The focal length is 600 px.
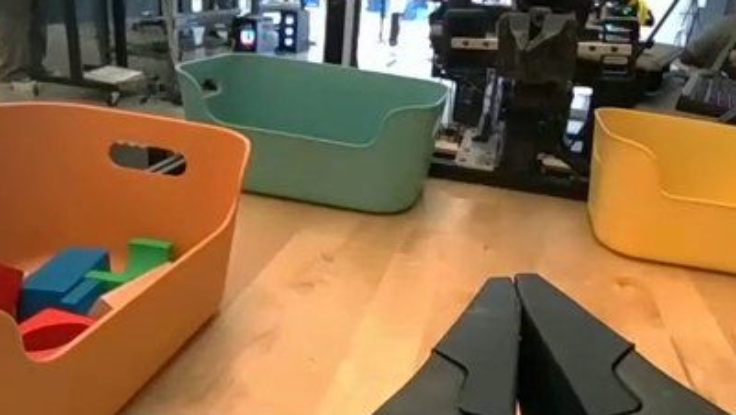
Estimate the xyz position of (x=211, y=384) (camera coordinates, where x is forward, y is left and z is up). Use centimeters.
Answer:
(36.5, 9.0, -10.4)

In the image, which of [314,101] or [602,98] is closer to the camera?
[314,101]

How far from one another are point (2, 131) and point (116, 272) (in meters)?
0.12

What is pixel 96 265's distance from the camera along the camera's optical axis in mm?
428

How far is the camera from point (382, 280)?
49.5 cm

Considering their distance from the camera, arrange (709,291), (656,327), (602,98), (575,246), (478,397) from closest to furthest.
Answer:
(478,397) → (656,327) → (709,291) → (575,246) → (602,98)

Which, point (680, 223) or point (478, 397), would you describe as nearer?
point (478, 397)

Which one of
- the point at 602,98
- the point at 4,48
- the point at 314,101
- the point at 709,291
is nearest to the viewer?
the point at 709,291

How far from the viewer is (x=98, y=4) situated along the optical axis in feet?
14.32

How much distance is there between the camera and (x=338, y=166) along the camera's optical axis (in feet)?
1.98

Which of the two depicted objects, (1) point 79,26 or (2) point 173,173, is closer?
(2) point 173,173

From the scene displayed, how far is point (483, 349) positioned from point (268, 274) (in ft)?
1.42

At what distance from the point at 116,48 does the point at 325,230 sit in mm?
4455

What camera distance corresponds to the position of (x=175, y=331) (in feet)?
1.21

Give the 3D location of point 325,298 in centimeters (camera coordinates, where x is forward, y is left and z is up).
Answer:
(46.2, 3.0, -6.9)

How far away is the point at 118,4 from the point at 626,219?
454.7 centimetres

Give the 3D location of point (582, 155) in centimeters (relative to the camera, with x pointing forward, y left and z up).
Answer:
(75.7, -28.4, 6.9)

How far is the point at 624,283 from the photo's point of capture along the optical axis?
1.675ft

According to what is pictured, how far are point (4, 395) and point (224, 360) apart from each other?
0.15 metres

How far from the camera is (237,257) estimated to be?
516 mm

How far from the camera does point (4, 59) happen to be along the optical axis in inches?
165.88

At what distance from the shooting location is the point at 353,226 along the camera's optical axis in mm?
591

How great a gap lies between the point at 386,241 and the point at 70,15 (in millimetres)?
4297
